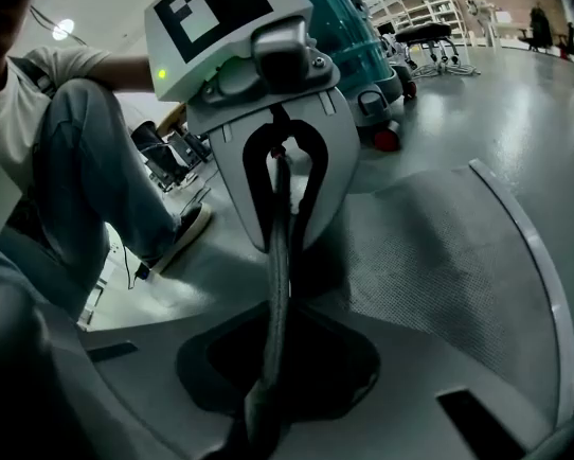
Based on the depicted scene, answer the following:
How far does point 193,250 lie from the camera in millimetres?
393

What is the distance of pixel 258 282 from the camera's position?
8.82 inches

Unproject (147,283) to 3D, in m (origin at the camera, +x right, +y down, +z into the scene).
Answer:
(-0.489, 0.198, 0.448)

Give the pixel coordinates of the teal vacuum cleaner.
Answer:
[351, 22]

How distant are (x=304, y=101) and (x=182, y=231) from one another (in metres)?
0.45

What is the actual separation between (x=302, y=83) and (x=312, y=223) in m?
0.10

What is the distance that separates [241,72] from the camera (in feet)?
0.26

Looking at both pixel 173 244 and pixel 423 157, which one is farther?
pixel 173 244

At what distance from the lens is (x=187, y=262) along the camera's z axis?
0.37 m

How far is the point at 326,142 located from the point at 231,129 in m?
0.07

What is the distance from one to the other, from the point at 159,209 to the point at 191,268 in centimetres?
17.6

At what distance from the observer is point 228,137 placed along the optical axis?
0.10 metres

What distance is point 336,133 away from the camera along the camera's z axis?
0.10m

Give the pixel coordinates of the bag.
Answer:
(276, 298)

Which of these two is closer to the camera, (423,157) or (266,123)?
(266,123)

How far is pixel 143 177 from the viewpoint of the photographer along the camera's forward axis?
0.29 meters

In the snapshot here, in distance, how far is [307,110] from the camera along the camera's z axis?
9.4cm

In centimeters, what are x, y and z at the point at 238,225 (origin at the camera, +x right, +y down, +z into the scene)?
(-10.8, -1.0, 35.0)

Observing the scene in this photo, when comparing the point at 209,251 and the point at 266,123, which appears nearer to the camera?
the point at 266,123
